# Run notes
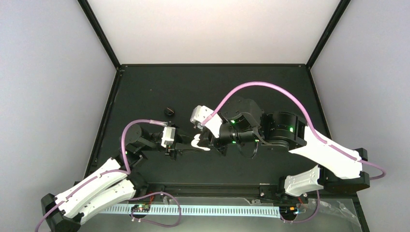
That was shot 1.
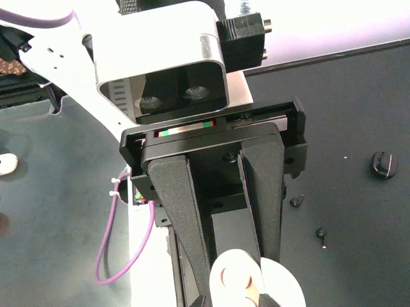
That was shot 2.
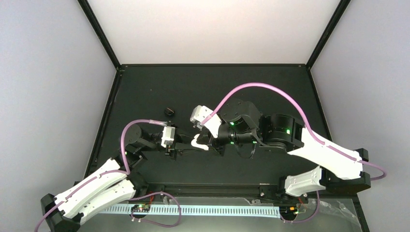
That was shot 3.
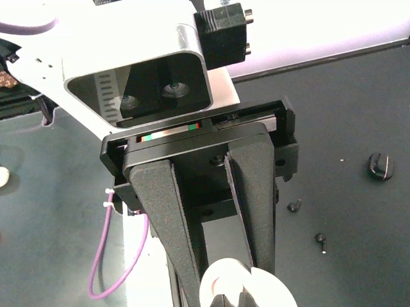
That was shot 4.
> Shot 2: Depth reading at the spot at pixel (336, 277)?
42.8 centimeters.
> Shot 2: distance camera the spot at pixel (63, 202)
56.1 centimeters.
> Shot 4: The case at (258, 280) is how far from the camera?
10.4 centimeters.
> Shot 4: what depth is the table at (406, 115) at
56.9 centimeters.
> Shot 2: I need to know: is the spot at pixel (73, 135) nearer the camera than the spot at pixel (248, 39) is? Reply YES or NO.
NO.
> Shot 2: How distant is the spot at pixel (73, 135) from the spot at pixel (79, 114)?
6.0 centimeters.
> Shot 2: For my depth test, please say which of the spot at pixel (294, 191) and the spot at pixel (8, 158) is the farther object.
The spot at pixel (8, 158).
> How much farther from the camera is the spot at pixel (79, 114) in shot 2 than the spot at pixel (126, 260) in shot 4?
19.9 centimeters.
